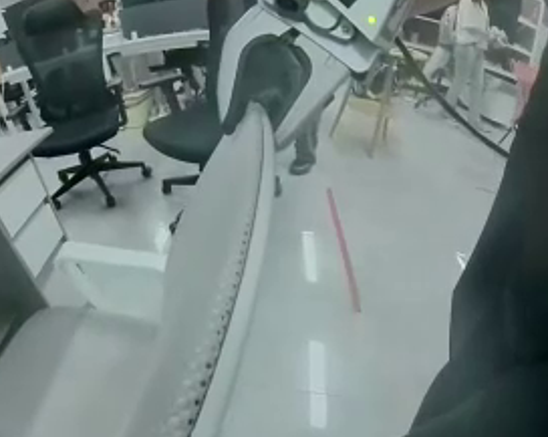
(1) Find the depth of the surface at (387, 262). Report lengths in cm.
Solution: Approximately 150.4 cm.
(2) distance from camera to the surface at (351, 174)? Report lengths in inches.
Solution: It's about 85.2 in away.
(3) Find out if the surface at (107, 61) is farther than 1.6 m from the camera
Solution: Yes.
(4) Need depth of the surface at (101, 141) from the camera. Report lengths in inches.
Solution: The depth is 57.8 in.
